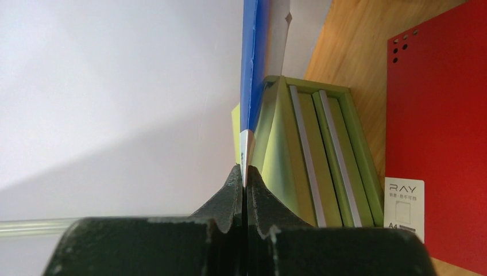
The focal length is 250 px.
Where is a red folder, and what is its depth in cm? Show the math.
Position in the image: (437, 53)
Endpoints: (436, 16), (436, 257)
Apparent size = 257 - 16 = 241 px
Actual size ~ 30.3 cm
Distance from the camera = focal length * actual size / apparent size = 250 * 30.3 / 241 = 31.4 cm
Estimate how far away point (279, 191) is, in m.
0.349
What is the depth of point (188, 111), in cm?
62.7
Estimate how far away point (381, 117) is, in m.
0.414
